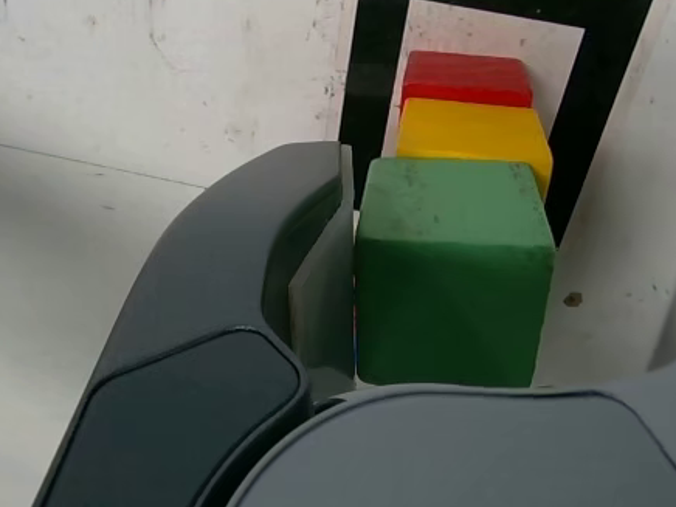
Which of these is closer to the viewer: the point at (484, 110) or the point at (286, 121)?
Pretty sure it's the point at (484, 110).
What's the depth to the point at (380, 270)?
11.7 cm or so.
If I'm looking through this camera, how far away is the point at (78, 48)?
Depth: 23.7 cm.
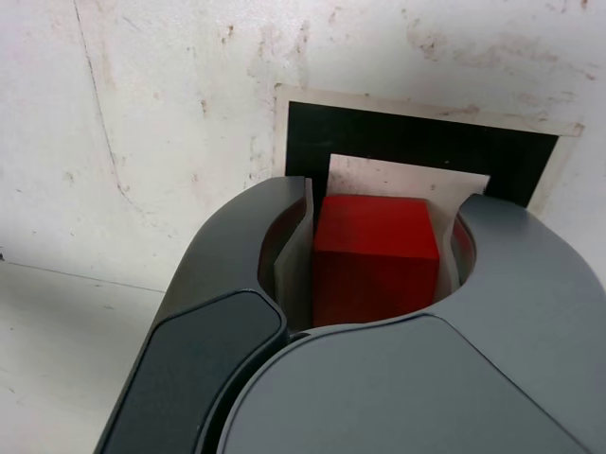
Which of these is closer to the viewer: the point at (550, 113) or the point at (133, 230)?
Pretty sure it's the point at (550, 113).
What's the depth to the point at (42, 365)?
26.5 cm or so.
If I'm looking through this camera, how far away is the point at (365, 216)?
Depth: 13.3 cm.
